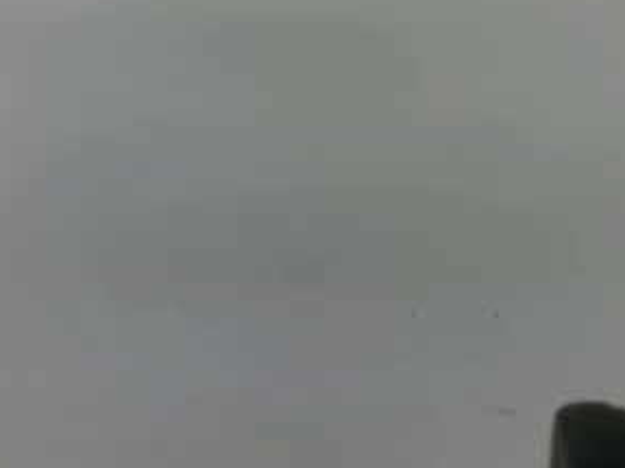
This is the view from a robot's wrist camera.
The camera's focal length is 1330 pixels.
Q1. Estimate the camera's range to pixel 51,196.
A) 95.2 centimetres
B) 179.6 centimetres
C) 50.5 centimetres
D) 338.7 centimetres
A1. C) 50.5 centimetres

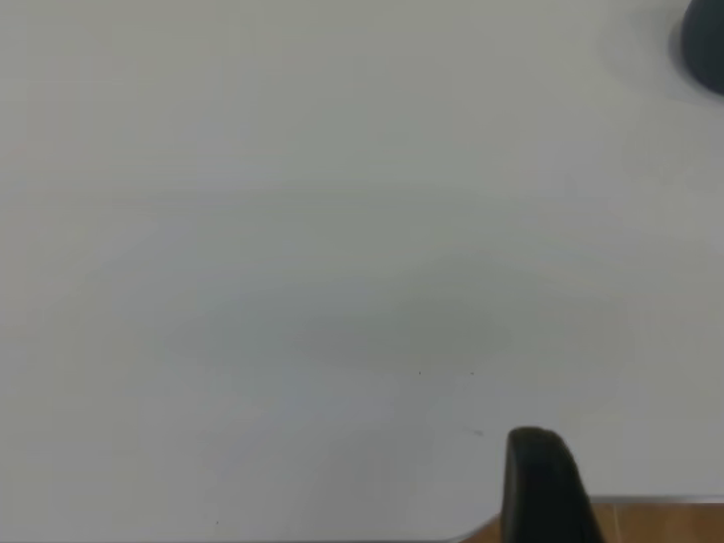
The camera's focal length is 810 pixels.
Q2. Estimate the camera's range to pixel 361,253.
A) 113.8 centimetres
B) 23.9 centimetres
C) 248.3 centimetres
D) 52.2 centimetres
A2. D) 52.2 centimetres

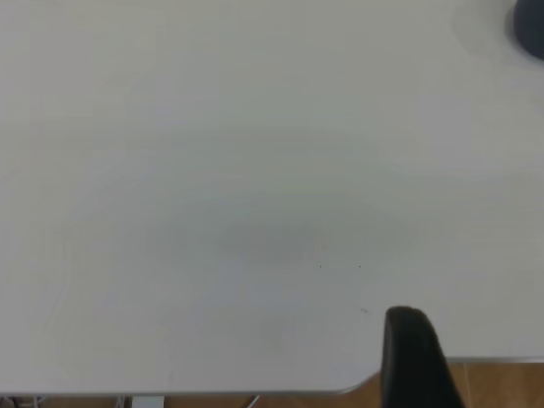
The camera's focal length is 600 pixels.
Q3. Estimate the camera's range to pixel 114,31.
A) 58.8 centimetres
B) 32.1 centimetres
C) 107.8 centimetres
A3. A) 58.8 centimetres

